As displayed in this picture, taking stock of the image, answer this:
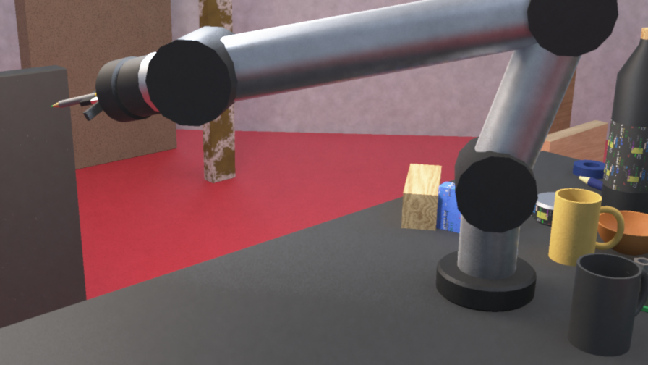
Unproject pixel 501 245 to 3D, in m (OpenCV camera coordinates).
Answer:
(0.228, 0.080, 1.040)

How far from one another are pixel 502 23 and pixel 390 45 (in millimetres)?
132

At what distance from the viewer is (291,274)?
1.14 metres

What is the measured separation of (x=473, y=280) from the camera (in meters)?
1.05

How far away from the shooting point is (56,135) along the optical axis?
212.8 cm

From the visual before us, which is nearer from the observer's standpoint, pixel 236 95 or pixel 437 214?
pixel 236 95

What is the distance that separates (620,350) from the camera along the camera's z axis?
942mm

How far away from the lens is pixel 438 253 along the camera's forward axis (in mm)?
1220

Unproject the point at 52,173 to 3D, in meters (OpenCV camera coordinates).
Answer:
(-0.721, -0.024, 2.146)

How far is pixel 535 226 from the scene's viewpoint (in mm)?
1331

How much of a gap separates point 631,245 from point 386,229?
0.37 meters

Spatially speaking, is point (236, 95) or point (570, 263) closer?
point (236, 95)

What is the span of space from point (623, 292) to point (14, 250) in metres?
1.67

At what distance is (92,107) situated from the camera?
102.2 cm

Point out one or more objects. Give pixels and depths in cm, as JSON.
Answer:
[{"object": "bowl", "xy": [632, 226], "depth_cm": 127.6}, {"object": "mug", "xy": [605, 303], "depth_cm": 92.2}]

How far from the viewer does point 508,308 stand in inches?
40.92

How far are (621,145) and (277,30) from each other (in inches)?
27.82

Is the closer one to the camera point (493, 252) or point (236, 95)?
point (236, 95)
